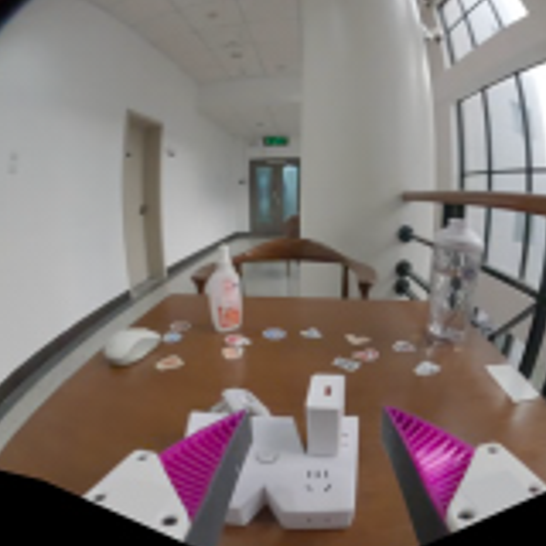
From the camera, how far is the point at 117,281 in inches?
112.90

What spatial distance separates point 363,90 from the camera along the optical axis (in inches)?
52.83

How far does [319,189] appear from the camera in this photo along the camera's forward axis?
1578mm

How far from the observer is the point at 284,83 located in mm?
4432

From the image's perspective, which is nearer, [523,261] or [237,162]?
[523,261]

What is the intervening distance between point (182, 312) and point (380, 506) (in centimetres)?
53.8

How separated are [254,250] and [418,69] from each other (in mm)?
1454

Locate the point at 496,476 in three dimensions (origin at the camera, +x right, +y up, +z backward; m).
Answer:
(0.070, -0.065, -0.057)

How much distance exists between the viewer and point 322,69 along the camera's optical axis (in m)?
1.427

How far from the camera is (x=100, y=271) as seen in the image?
256.7 cm

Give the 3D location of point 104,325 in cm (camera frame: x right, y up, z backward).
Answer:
(-159.6, -45.3, -243.4)

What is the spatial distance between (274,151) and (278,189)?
0.996 m

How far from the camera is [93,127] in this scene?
2.157m

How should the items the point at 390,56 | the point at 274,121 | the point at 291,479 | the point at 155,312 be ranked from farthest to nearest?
1. the point at 274,121
2. the point at 390,56
3. the point at 155,312
4. the point at 291,479

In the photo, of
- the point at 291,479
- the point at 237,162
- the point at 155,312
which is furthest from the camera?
the point at 237,162

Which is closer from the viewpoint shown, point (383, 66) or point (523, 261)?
point (383, 66)

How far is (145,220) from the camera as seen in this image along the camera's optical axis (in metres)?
3.702

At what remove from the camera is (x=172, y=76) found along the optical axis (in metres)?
3.487

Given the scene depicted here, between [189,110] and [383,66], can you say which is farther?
[189,110]

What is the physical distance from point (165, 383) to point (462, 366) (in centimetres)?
42.7

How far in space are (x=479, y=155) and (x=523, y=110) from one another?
1.599 metres

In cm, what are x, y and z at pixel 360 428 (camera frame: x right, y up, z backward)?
(8.8, -16.2, -27.4)

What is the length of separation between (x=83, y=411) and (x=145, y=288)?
3.489 meters
